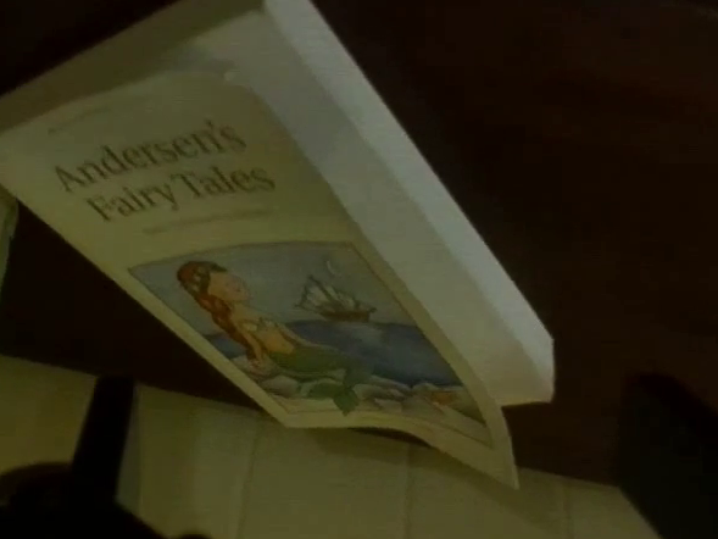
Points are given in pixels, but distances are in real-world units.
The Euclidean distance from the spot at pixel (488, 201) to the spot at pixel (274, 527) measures twenty-one centimetres.
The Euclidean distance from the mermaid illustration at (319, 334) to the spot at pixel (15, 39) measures fifteen centimetres.
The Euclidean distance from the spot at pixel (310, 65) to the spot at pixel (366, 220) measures six centimetres.
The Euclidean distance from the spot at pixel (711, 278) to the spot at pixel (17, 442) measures thirty-one centimetres.
